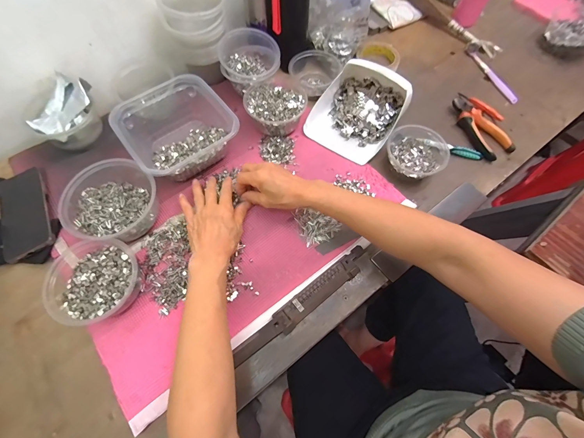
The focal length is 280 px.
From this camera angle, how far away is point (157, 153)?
1.708 feet

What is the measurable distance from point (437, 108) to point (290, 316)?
53.6cm

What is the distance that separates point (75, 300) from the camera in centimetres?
37.0

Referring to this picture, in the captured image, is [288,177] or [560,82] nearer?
[288,177]

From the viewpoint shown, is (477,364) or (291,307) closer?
(291,307)

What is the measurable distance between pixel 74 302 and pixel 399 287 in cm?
61.0

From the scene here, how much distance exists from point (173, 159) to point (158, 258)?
0.562 feet

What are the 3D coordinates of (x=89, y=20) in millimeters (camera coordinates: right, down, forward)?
(-350, -344, 483)

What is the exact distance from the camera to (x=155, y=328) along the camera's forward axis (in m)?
0.401

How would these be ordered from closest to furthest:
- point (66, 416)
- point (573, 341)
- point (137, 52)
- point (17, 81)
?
point (573, 341) < point (66, 416) < point (17, 81) < point (137, 52)

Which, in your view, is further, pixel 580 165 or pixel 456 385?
pixel 580 165

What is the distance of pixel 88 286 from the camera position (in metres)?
0.377

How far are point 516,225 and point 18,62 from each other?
1.185 m

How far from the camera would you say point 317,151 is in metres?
0.535

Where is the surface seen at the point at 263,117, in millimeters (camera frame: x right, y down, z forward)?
(-51, -182, 500)

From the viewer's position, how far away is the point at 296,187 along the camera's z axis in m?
0.413

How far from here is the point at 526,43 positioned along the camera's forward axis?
0.698 metres

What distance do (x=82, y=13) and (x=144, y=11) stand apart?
0.099 meters

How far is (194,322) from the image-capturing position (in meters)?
0.323

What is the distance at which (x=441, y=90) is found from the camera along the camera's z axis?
62.7 cm

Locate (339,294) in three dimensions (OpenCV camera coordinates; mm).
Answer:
(75, 120, 439)

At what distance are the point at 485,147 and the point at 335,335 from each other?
49.3 centimetres

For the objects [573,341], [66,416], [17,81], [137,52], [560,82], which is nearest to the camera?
[573,341]
